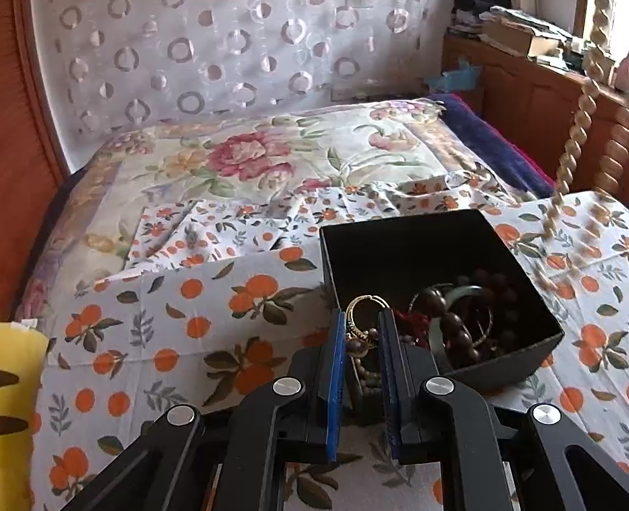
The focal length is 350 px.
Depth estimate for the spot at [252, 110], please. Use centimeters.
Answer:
The depth is 190.8 cm.
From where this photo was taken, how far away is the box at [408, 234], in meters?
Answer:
Estimated at 0.252 m.
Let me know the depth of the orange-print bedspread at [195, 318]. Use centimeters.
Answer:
Looks like 26.5 cm.
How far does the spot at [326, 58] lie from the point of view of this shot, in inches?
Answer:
Maybe 70.1 in.
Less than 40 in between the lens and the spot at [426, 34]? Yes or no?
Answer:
no
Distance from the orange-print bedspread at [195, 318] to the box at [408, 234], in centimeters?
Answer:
It comes to 18.0 cm.
